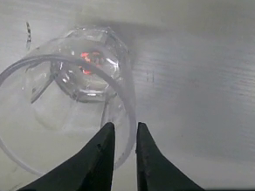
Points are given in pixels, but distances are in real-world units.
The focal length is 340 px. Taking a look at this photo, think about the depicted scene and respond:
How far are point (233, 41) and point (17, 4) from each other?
0.404 ft

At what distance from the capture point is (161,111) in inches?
8.48

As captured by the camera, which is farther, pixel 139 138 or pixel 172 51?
pixel 172 51

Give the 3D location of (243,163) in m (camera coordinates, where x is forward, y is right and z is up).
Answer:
(0.228, 0.077, -0.046)

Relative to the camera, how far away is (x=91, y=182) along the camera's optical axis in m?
0.08

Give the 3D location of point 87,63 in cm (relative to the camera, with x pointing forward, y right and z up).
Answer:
(19.7, -2.3, 1.8)

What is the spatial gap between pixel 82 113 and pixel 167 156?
0.211ft

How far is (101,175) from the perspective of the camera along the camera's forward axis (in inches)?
3.93

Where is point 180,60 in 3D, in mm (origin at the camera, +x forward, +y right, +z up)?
(198, 31, 20)

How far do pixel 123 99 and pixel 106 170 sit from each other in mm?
100

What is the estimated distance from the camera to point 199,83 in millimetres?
203

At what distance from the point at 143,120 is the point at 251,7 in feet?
0.30

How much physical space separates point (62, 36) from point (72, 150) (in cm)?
7.7

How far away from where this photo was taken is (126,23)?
0.628 ft

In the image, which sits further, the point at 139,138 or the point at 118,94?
the point at 118,94

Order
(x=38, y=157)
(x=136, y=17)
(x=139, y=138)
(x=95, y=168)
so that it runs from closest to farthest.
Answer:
(x=95, y=168)
(x=139, y=138)
(x=136, y=17)
(x=38, y=157)

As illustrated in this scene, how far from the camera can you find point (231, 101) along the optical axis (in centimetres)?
20.7

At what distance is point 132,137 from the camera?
21.4 cm

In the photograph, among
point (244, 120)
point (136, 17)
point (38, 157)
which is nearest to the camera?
point (136, 17)

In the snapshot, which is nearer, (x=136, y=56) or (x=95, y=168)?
(x=95, y=168)

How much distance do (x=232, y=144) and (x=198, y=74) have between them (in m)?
0.06

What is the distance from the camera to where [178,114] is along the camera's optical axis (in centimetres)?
21.5

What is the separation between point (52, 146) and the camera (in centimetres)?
23.2
